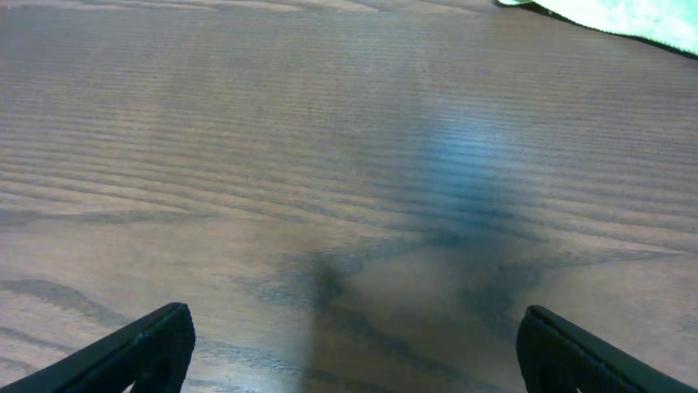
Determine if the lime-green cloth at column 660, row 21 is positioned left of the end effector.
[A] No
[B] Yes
[A]
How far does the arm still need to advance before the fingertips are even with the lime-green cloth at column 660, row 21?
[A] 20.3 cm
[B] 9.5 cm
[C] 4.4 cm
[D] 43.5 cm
[A]
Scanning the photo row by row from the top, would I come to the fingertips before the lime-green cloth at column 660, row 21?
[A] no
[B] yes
[A]
